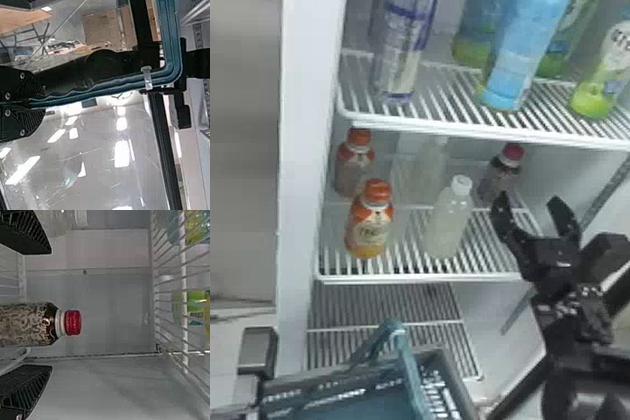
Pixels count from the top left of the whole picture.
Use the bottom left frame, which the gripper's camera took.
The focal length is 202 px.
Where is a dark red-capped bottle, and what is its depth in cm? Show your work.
Pixel: (18, 325)
Edges: (29, 303), (30, 346)
Apparent span = √((30 − 29)² + (346 − 303)²) = 43 px
Physical span ≈ 6.1 cm
Depth = focal length × physical span ÷ apparent span = 202 × 6.1 ÷ 43 = 28.7 cm
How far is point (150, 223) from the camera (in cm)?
43.8
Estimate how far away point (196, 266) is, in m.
0.456
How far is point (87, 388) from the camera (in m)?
0.277
